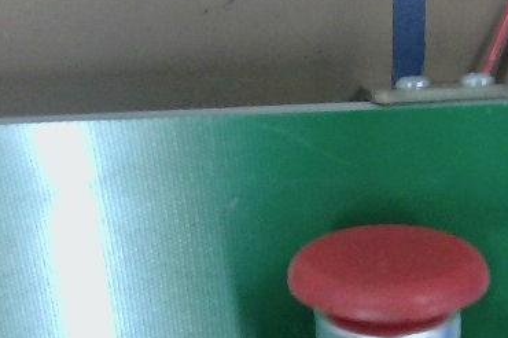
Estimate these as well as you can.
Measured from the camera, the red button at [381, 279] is 4.8 in away.
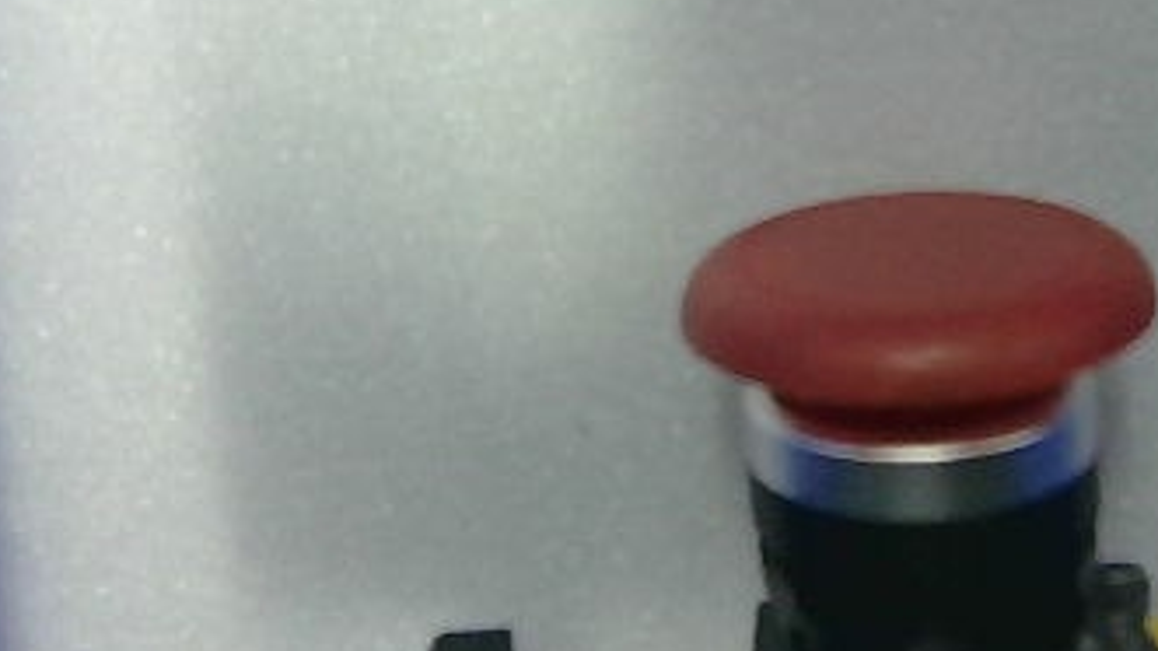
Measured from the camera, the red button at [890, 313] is 4.8 in away.
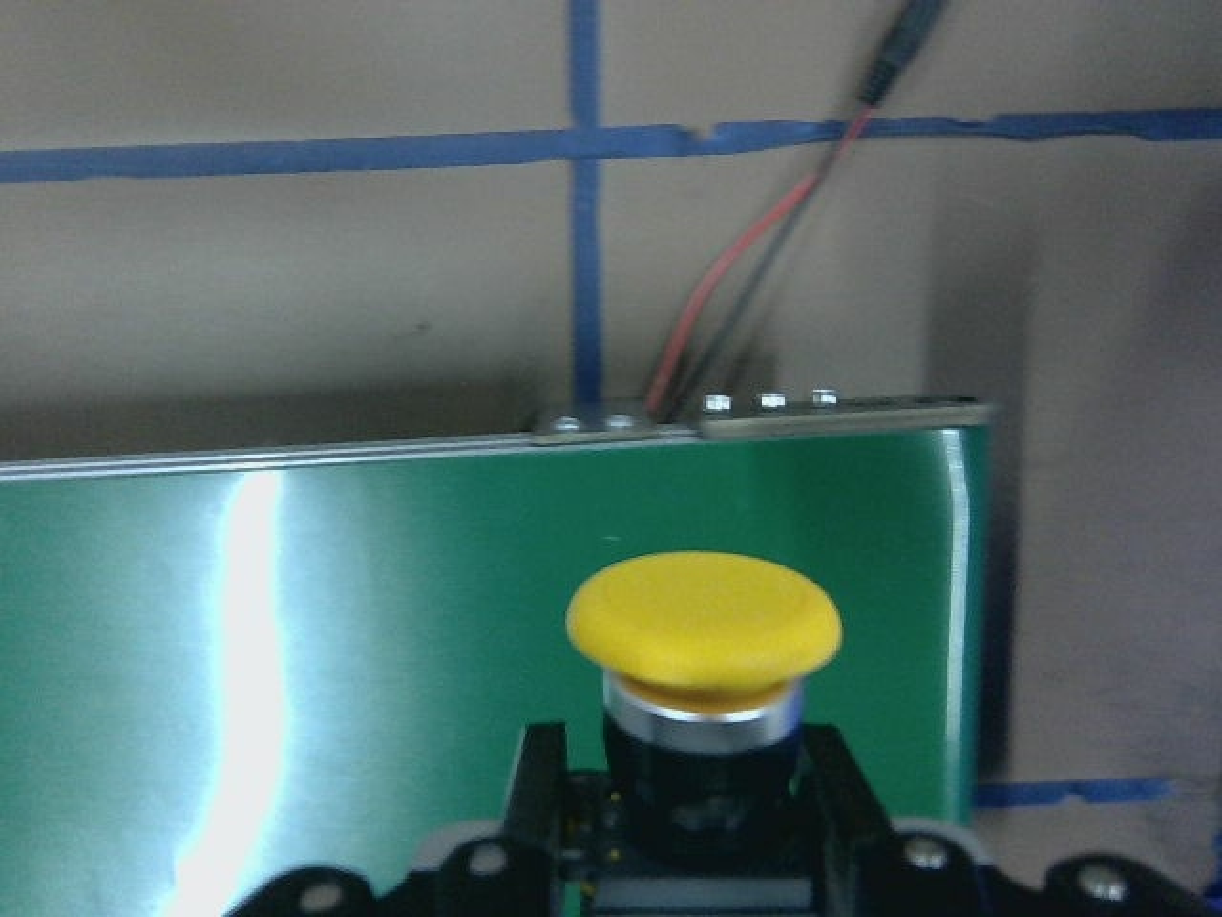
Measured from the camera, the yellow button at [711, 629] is 5.3 in away.
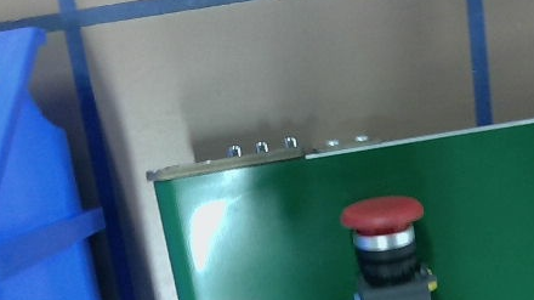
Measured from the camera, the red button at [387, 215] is 10.8 in away.
